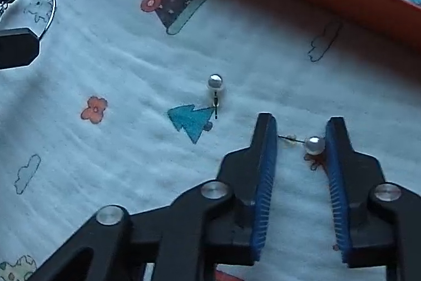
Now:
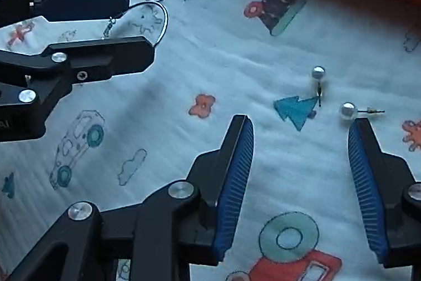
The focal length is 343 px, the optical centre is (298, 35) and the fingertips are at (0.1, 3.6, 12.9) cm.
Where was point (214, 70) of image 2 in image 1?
[107, 69]
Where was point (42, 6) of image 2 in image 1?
out of view
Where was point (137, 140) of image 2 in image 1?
[32, 144]
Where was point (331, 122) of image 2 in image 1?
[228, 135]
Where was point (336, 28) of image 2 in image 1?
[237, 30]
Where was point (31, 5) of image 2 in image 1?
out of view
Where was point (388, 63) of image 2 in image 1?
[290, 73]
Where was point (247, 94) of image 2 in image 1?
[140, 99]
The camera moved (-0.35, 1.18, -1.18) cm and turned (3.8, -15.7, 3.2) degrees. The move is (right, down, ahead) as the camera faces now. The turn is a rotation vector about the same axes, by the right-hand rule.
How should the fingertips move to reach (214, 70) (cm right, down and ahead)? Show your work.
Match in image 1: (107, 69)
Lens distortion: too large to triangulate
Depth by eye ~ 16.5 cm
Right of the camera = (x - centre x) * depth / focal length = (214 - 298) * 16.5 / 343 = -4.0 cm
Down from the camera = (y - centre y) * depth / focal length = (70 - 35) * 16.5 / 343 = 1.7 cm
Offset = (right, down, depth) - fingertips = (-4.0, 1.7, 16.5) - (0.1, 3.6, 12.9) = (-4.1, -1.9, 3.6) cm
Would the fingertips close on that exact spot? no
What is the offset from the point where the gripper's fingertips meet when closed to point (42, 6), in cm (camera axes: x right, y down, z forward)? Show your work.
Match in image 1: out of view, so can't triangulate
Depth by eye ~ 15.7 cm
Right of the camera ~ -14.8 cm
Down from the camera ~ -1.7 cm
Offset = (right, down, depth) - fingertips = (-14.8, -1.7, 15.7) - (0.1, 3.6, 12.9) = (-14.9, -5.3, 2.8) cm
Would the fingertips close on that exact spot? no
